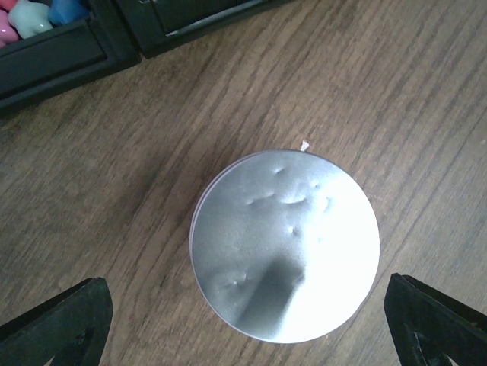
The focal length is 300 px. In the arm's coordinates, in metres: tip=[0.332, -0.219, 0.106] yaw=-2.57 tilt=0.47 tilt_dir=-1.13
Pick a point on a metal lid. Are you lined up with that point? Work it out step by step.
Metal lid: pixel (284, 235)
Going straight down, the gripper lands at: (243, 271)
Gap right in the image ≈ 0.017 m
Gap up in the image ≈ 0.014 m
Image right, in the arm's axes = (cos(yaw), sin(yaw)) = (cos(-2.57), sin(-2.57)) = (-0.841, -0.541)
Image up, in the arm's axes = (-sin(yaw), cos(yaw)) = (0.541, -0.841)
Move = gap right * image right + gap up * image up = 0.017 * (-0.841, -0.541) + 0.014 * (0.541, -0.841) = (-0.007, -0.021) m
New position = tip + move = (0.332, -0.219) + (-0.007, -0.021) = (0.325, -0.240) m
Length of the move = sqrt((-0.007)^2 + (-0.021)^2) = 0.022 m
Lined up (within 0.02 m)? 0.022 >= 0.02, so no
